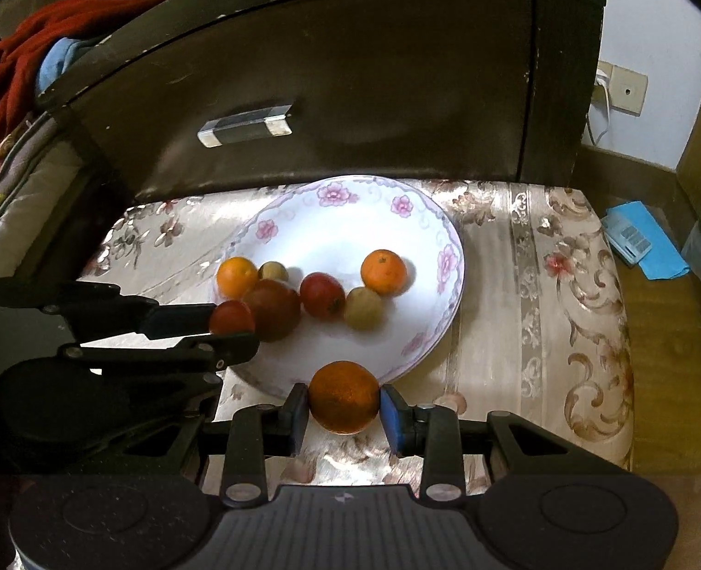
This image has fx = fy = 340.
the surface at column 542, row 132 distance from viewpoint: 21.0cm
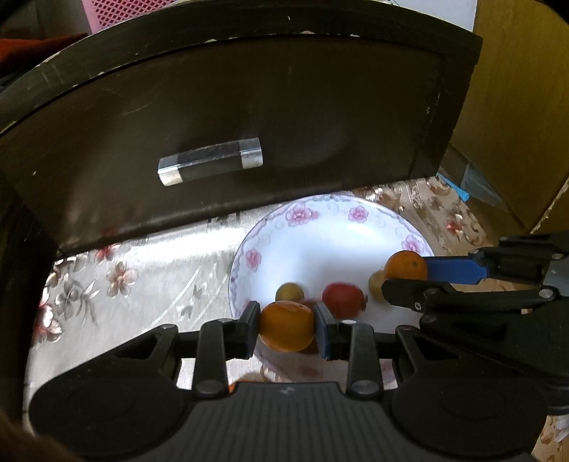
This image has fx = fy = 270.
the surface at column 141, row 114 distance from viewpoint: 16.7cm
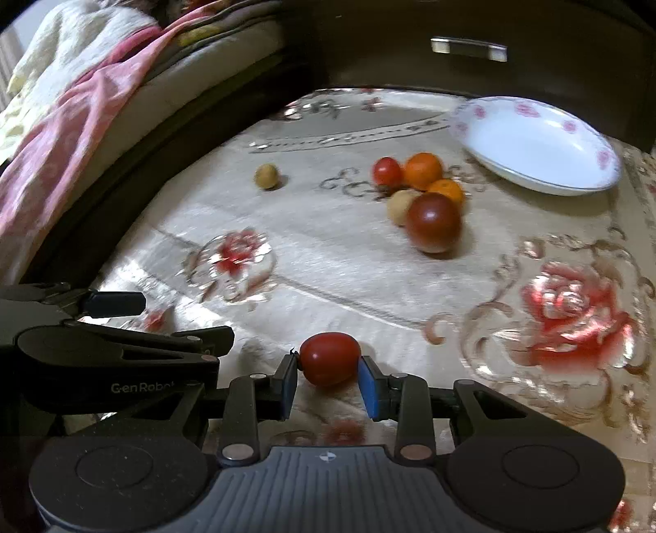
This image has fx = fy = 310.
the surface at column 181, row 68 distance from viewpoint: 26.4cm
